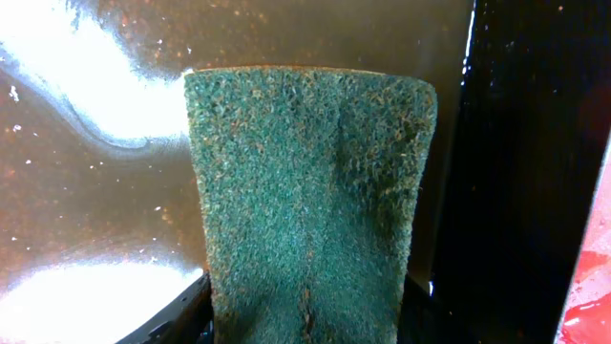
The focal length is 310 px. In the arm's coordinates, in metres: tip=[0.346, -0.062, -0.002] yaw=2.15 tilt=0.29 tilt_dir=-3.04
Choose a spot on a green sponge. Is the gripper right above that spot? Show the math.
Green sponge: pixel (310, 135)
Where the gripper would land: (302, 282)
Offset right in the picture: about -0.002 m
Offset up in the picture: about 0.047 m
Picture right, in the arm's axes = (cos(yaw), sin(yaw)) = (cos(2.15), sin(2.15)) = (-0.547, 0.837)
Picture up, in the arm's axes = (-sin(yaw), cos(yaw)) = (-0.837, -0.547)
Move = offset right * picture right + offset up * picture up = -0.002 * (-0.547, 0.837) + 0.047 * (-0.837, -0.547) = (-0.038, -0.027) m
Target = tip + move = (0.346, -0.062) + (-0.038, -0.027) = (0.308, -0.089) m
Distance to move = sqrt((-0.038)^2 + (-0.027)^2) = 0.047 m
Lined up (within 0.02 m)? 0.047 >= 0.02, so no
